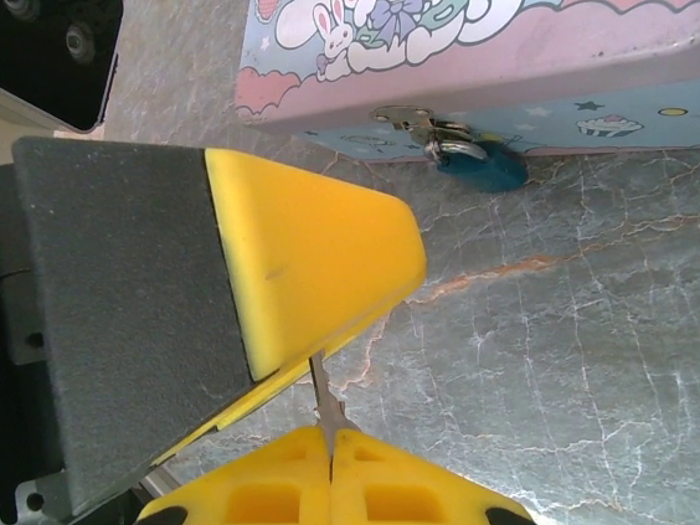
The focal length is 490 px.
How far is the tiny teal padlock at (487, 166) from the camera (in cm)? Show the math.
Actual size: about 3.3 cm
Endpoints: (437, 166), (525, 166)
Size in the image = 525 - 437 = 88 px
Depth = focal length * actual size / size in the image = 490 * 3.3 / 88 = 18.4 cm
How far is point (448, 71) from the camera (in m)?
0.126
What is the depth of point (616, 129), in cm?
14.0
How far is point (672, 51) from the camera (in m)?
0.090
